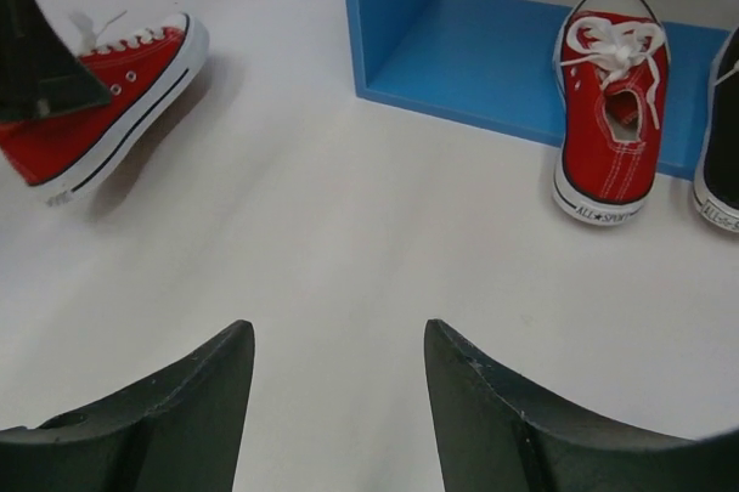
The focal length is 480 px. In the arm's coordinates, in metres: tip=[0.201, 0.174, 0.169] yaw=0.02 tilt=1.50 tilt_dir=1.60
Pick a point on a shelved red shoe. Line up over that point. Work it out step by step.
Shelved red shoe: pixel (605, 102)
Going straight down, the gripper lands at: (370, 458)
Error right in the picture: about 0.185 m
Error up in the picture: about 0.227 m
Picture right, in the arm's axes = (cos(yaw), sin(yaw)) = (cos(0.02), sin(0.02)) = (1.000, 0.020)
Picture up, in the arm's axes = (-sin(yaw), cos(yaw)) = (-0.020, 1.000)
Move = error right * picture right + error up * picture up = 0.185 * (1.000, 0.020) + 0.227 * (-0.020, 1.000) = (0.180, 0.231) m
Target = tip + move = (0.201, 0.174) + (0.180, 0.231) = (0.381, 0.405) m
Length of the move = sqrt(0.180^2 + 0.231^2) = 0.293 m
Lined up already (within 0.02 m)? 0.293 >= 0.02, so no
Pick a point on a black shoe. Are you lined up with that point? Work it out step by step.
Black shoe: pixel (721, 151)
Going straight down, the gripper lands at: (370, 458)
Error right in the picture: about 0.247 m
Error up in the picture: about 0.176 m
Picture right, in the arm's axes = (cos(yaw), sin(yaw)) = (cos(0.02), sin(0.02)) = (1.000, 0.020)
Picture up, in the arm's axes = (-sin(yaw), cos(yaw)) = (-0.020, 1.000)
Move = error right * picture right + error up * picture up = 0.247 * (1.000, 0.020) + 0.176 * (-0.020, 1.000) = (0.243, 0.181) m
Target = tip + move = (0.201, 0.174) + (0.243, 0.181) = (0.444, 0.355) m
Length of the move = sqrt(0.243^2 + 0.181^2) = 0.303 m
Lined up (within 0.02 m)? 0.303 >= 0.02, so no
